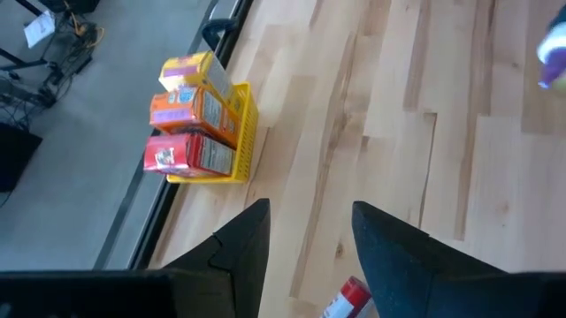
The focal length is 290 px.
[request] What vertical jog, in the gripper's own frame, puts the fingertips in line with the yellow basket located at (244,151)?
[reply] Down by 69 mm.
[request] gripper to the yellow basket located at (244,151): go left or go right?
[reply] Left.
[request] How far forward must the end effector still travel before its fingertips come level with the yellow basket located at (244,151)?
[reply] Approx. 290 mm.
